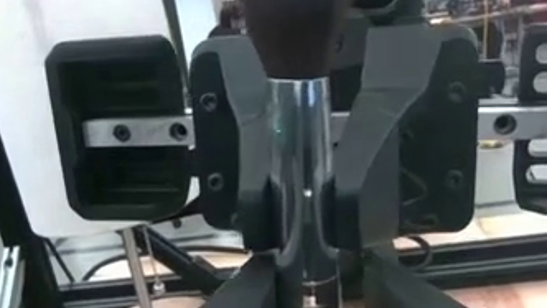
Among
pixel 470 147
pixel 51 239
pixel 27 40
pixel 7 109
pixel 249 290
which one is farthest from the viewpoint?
pixel 51 239

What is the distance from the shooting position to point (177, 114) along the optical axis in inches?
7.01

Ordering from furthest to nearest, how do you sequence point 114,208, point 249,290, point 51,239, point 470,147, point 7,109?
1. point 51,239
2. point 7,109
3. point 114,208
4. point 470,147
5. point 249,290

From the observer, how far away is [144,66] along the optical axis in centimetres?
17.6

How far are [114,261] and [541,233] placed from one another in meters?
0.564

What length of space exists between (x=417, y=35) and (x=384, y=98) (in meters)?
0.030

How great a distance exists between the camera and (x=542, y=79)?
160 millimetres

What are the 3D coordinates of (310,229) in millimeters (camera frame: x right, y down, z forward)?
(7, 15, 102)

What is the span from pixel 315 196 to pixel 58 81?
121 millimetres

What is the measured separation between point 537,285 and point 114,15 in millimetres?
482

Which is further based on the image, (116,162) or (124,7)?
(124,7)

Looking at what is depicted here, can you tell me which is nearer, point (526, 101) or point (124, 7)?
point (526, 101)

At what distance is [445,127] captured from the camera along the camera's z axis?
0.163 metres

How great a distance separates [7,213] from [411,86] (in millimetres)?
564

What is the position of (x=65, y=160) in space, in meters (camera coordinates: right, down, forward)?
(-0.074, 0.002, 0.189)

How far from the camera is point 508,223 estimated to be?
26.73 inches

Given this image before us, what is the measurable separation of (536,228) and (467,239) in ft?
0.280

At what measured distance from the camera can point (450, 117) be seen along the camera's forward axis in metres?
0.162

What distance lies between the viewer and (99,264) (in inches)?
29.63

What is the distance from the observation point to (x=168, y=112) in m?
0.179

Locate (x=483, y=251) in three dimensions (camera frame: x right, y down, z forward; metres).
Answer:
(0.237, 0.110, 0.601)

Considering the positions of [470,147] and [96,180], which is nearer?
[470,147]

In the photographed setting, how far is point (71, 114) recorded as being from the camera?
0.187m
